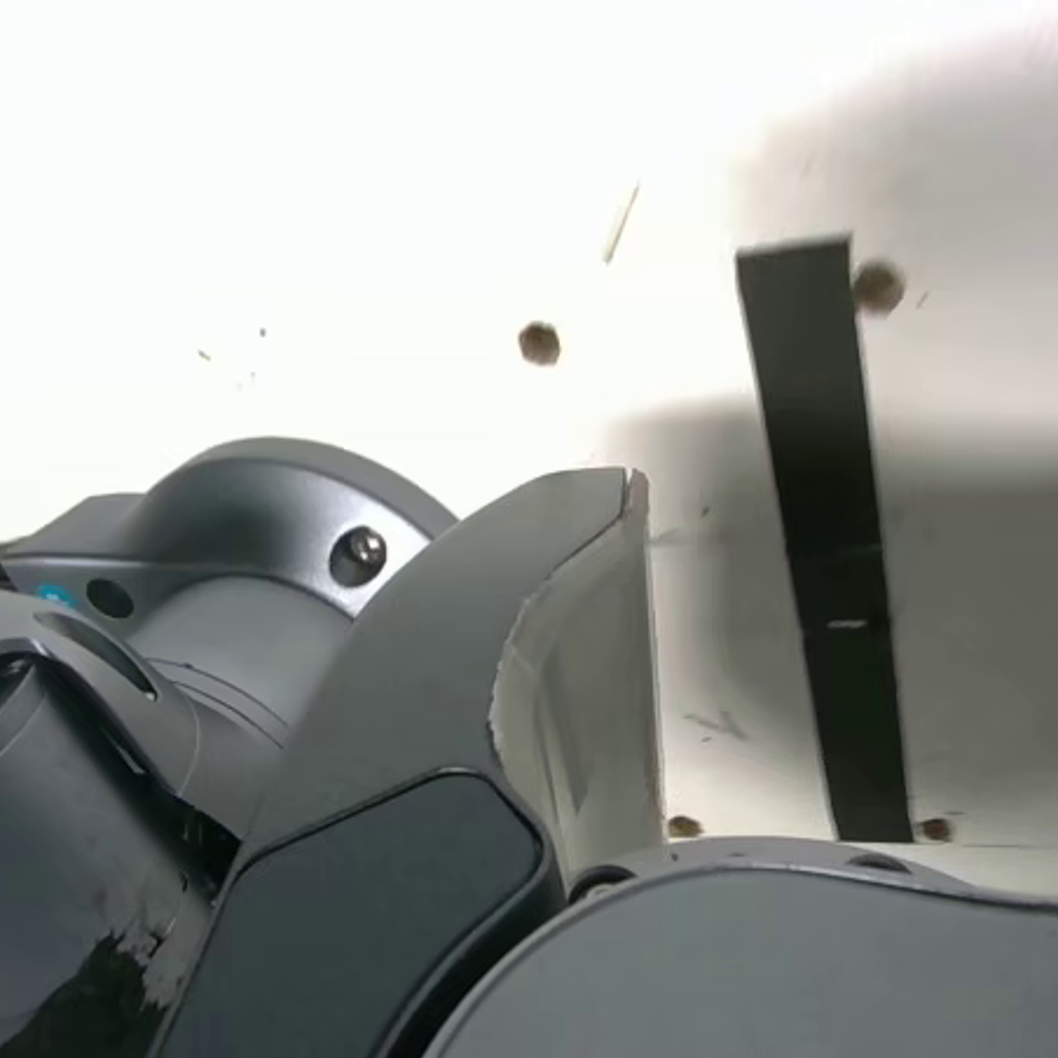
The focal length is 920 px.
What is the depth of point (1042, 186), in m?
0.14
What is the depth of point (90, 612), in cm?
20.9
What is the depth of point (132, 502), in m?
0.22
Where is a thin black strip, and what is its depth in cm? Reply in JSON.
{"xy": [792, 286], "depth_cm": 16.2}
